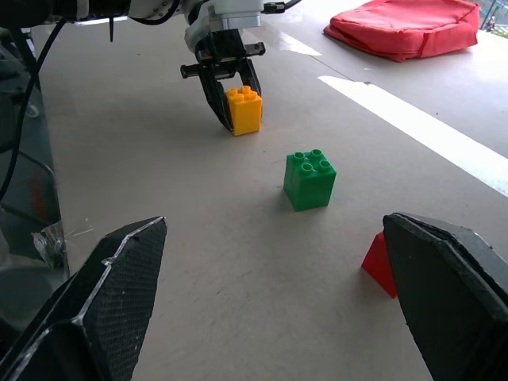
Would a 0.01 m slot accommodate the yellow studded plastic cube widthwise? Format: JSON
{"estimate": false}
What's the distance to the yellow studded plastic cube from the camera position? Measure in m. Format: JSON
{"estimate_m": 0.316}
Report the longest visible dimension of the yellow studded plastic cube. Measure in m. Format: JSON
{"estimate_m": 0.046}
